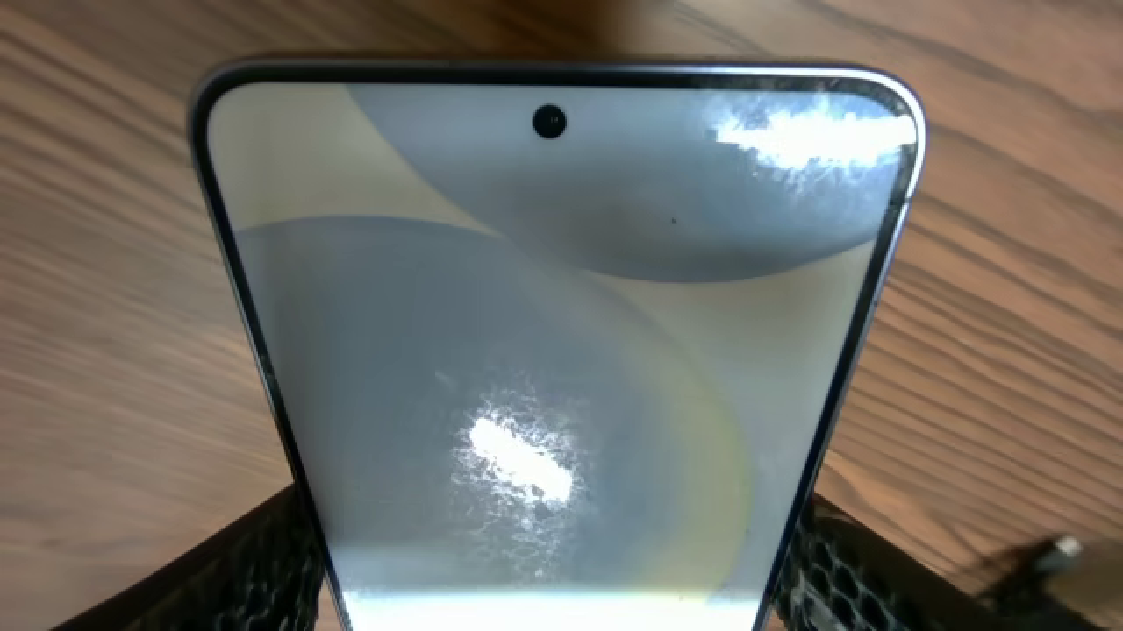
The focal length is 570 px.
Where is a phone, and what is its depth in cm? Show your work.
Pixel: (562, 316)
Opposite edges: (253, 344), (862, 344)
Span in the image = 862 - 253 = 609 px
Real span ≈ 7.6 cm
Depth = focal length * real span / span in the image = 570 * 7.6 / 609 = 7.1 cm
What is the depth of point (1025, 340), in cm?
16.8
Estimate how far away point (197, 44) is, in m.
0.108
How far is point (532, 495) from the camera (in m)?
0.082
